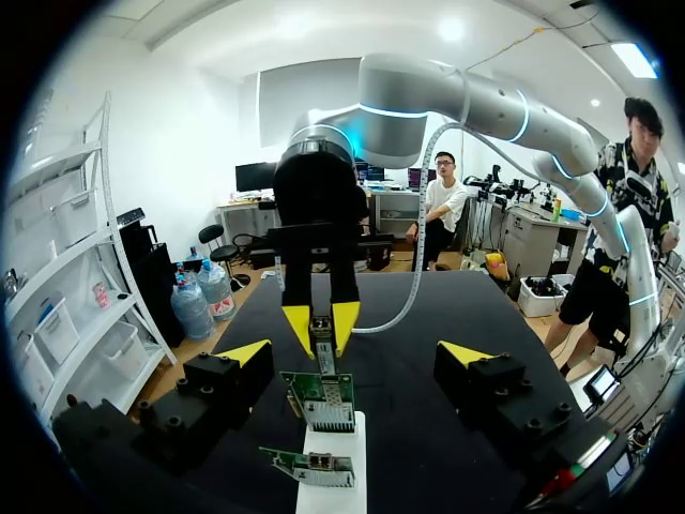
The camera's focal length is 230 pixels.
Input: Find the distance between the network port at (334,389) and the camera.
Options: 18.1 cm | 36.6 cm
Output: 18.1 cm
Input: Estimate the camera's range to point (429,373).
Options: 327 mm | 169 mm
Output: 327 mm
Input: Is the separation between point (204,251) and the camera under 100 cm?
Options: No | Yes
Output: No
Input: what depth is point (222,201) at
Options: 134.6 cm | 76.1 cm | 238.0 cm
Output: 238.0 cm
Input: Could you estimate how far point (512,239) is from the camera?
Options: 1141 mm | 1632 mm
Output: 1632 mm
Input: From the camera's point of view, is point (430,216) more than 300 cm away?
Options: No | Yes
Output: No
